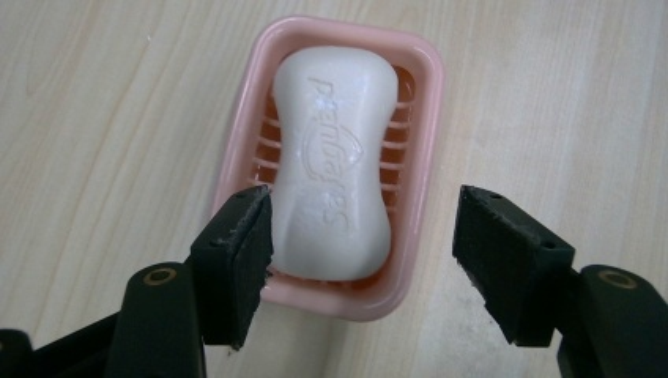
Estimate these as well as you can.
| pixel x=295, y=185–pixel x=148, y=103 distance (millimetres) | 110 |
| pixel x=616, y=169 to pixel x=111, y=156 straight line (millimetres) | 254 |
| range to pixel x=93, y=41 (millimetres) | 184 |
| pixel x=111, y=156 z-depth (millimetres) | 176 |
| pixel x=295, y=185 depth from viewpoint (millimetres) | 122 |
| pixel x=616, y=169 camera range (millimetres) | 165 |
